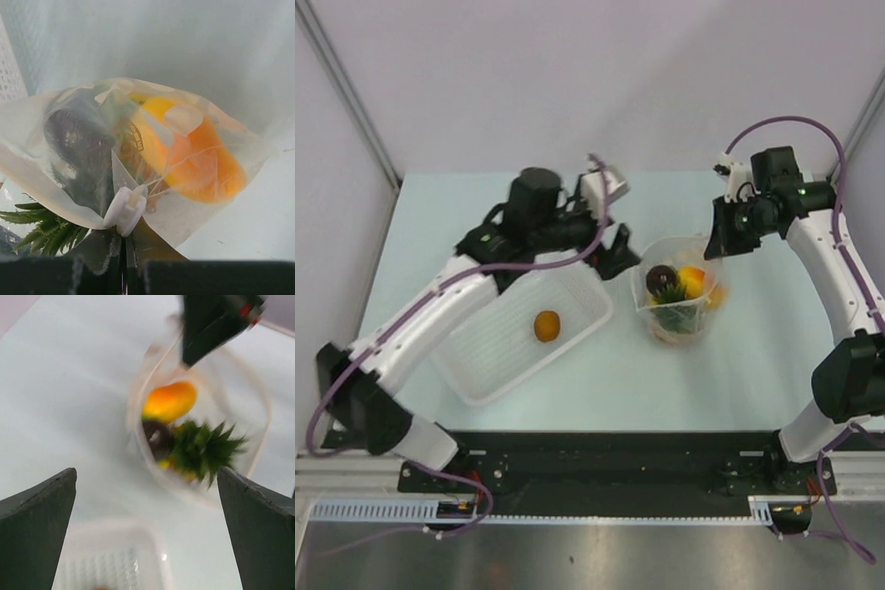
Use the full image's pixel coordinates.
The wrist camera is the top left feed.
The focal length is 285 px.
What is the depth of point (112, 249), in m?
0.086
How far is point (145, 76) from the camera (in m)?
0.341
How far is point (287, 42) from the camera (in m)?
0.286
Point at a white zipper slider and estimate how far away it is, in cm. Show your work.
Position in the image: (125, 207)
Opposite edges: (112, 200), (141, 215)
Apparent size = sqrt((141 - 112)^2 + (215 - 200)^2) = 33 px
Actual size: about 1.3 cm
Distance from the camera = focal length * actual size / apparent size = 285 * 1.3 / 33 = 11.2 cm
